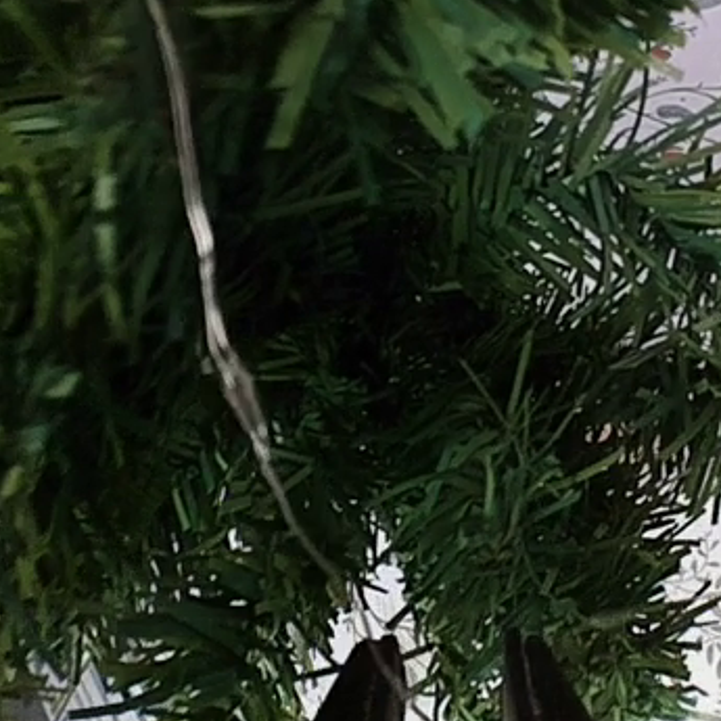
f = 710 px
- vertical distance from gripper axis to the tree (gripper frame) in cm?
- 8.5 centimeters up
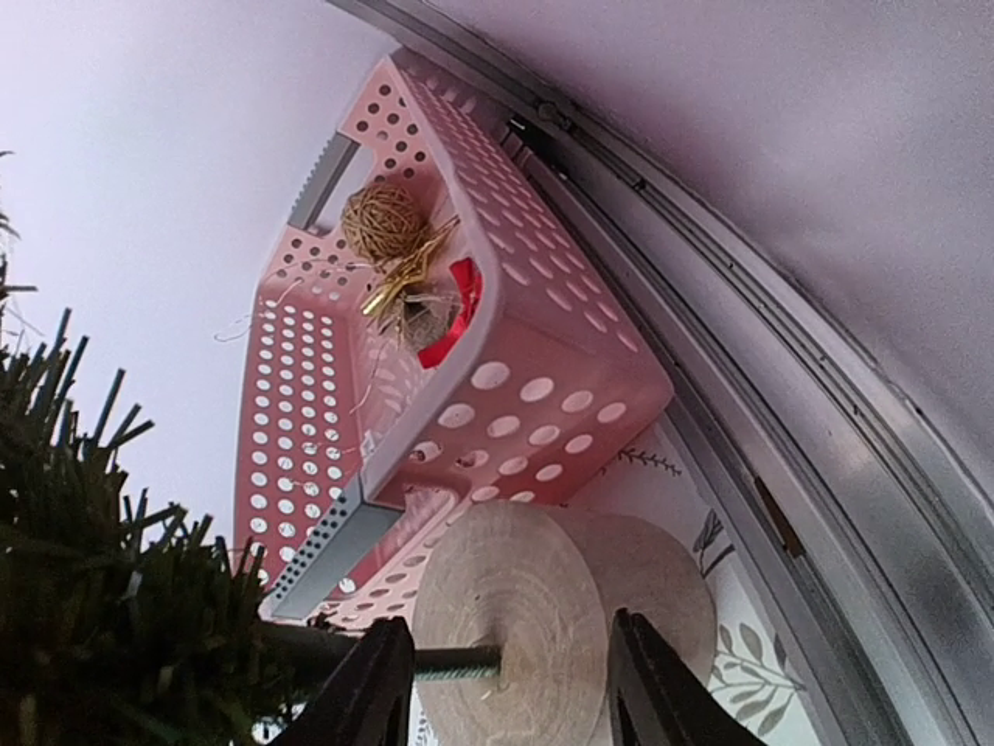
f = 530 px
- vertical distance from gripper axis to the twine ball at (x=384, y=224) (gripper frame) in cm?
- 3.2 centimeters up
